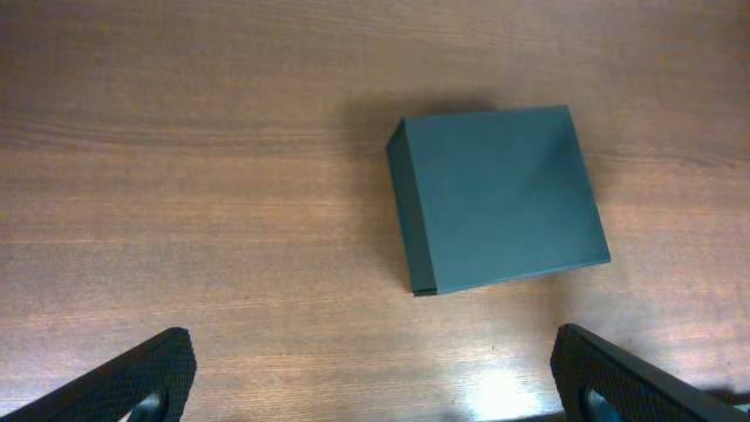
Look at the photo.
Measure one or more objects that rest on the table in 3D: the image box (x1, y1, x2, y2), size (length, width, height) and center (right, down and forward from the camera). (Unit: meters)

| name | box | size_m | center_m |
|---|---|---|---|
| dark teal box | [387, 106, 611, 295] | [0.204, 0.179, 0.085] | [0.128, -0.011, 0.436] |

